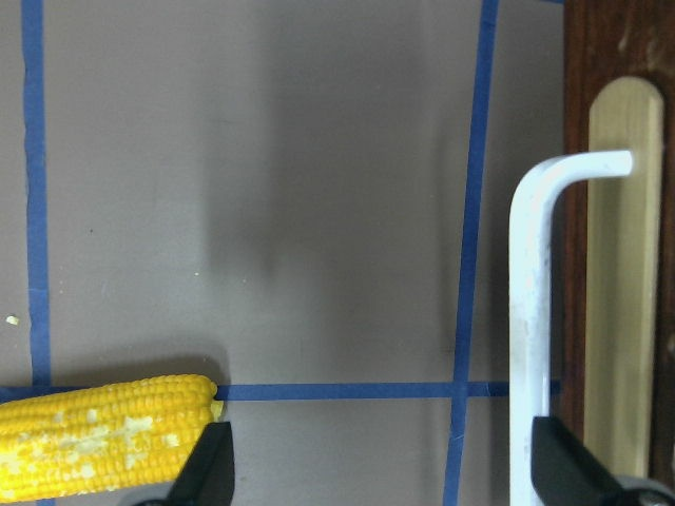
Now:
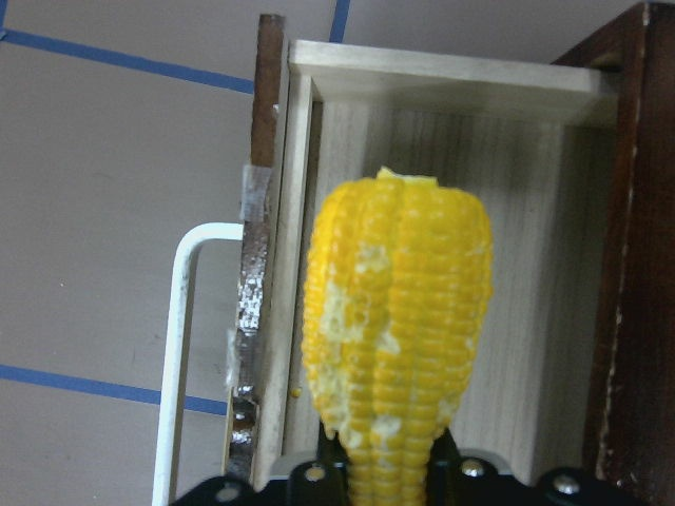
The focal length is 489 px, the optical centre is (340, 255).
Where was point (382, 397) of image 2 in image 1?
moved
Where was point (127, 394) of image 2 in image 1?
[300, 394]
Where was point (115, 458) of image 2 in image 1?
[298, 469]
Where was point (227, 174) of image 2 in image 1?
[383, 100]
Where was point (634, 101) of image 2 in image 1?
out of view
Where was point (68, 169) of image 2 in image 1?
[177, 121]
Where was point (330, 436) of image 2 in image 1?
moved
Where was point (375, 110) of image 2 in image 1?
out of view
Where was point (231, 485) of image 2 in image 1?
on the gripper
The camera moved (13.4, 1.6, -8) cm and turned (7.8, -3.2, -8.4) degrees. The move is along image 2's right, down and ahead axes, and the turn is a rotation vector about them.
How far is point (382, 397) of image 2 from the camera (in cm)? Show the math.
Match in image 1: it moved, so can't triangulate
Depth by eye ≈ 11.8 cm
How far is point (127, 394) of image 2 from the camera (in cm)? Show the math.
Match in image 1: (300, 394)
Lens distortion: small
Without the rotation = (300, 394) rotated by (-7.8, 3.2, 8.4) degrees = (300, 463)
Shift in x = 300 - 127 = 173 px
Pixels from centre = 300 - 340 = -40 px
Depth = (focal length · move right - pixels from centre · move ahead) / shift = (489 · 13.4 - (-40) · (-8)) / 173 = (6552.6 - 320) / 173 = 6232.6 / 173 = 36.0 cm
